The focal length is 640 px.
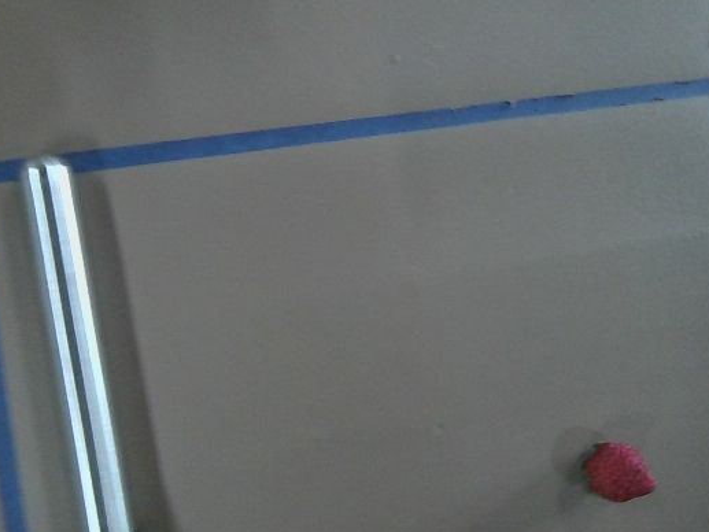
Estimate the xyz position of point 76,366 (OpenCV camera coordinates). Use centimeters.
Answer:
(-12.4, 4.5, 27.9)

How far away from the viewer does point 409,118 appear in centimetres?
33.1

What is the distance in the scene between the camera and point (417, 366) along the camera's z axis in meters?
0.333

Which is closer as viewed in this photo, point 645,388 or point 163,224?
point 163,224

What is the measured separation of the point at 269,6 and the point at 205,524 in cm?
25.6

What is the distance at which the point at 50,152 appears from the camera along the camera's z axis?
0.291 metres

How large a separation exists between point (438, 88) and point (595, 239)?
0.393 ft

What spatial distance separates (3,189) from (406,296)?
0.199 metres

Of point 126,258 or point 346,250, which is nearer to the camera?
point 126,258

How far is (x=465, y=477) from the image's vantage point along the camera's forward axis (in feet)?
1.112

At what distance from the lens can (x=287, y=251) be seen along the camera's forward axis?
31.7 cm

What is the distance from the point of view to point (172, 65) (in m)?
0.304

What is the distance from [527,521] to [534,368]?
0.275ft

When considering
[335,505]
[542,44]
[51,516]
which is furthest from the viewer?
[542,44]

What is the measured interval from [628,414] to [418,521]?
13.3 centimetres

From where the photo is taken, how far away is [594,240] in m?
0.355

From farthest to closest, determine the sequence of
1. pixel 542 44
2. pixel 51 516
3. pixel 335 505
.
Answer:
1. pixel 542 44
2. pixel 335 505
3. pixel 51 516

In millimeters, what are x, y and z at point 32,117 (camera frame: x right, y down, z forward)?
(-148, -68, 290)

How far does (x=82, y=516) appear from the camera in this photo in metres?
0.278

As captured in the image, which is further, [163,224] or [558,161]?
[558,161]

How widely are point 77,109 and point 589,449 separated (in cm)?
31.8

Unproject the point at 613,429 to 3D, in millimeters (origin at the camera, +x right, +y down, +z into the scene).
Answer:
(144, 91, 358)

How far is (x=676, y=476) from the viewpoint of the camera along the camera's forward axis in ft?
1.206
